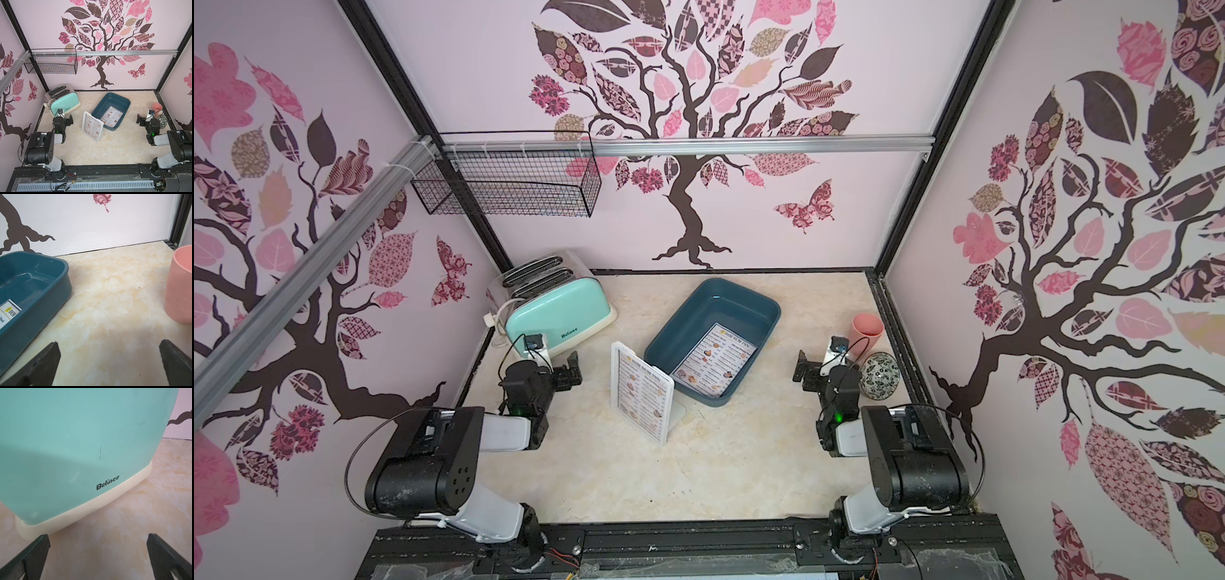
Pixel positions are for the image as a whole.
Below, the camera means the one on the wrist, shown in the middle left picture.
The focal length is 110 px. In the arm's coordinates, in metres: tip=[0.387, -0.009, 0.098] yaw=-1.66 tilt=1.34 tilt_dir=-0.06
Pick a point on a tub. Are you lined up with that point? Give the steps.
Tub: at (35, 300)
Spot straight below the gripper: (117, 376)
Offset right in the picture ≈ -0.123 m
Offset up in the picture ≈ 0.078 m
Picture right, in the arm's axes = (cos(yaw), sin(yaw)) = (cos(-1.66), sin(-1.66)) = (-0.089, -0.996)
Picture up, in the arm's axes = (-sin(yaw), cos(yaw)) = (0.996, -0.089)
Move = offset right * picture right + offset up * picture up = -0.123 * (-0.089, -0.996) + 0.078 * (0.996, -0.089) = (0.089, 0.116) m
Target = tip + move = (0.387, -0.009) + (0.089, 0.116) = (0.476, 0.107) m
Length of the move = sqrt(0.089^2 + 0.116^2) = 0.146 m
Lined up (within 0.02 m)? 0.146 >= 0.02, so no
